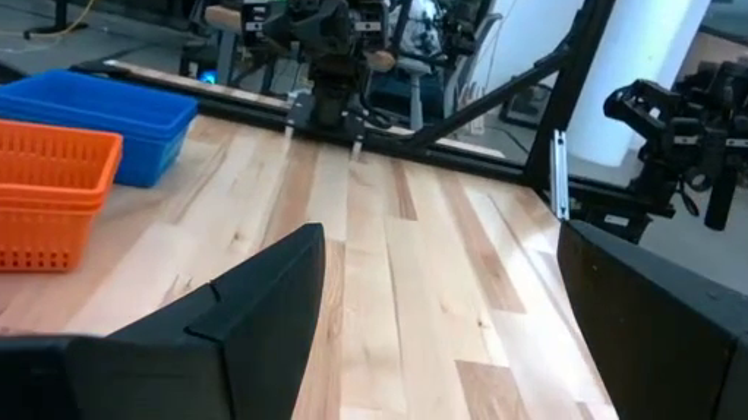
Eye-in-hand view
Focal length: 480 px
Give me the side offset to the orange basket at [34, 231], measured from the fingertips. Give it in millimeters.
My estimate is 249 millimeters to the left.
i need the depth for the orange basket at [34, 231]
Give it in millimeters.
That's 306 millimeters.
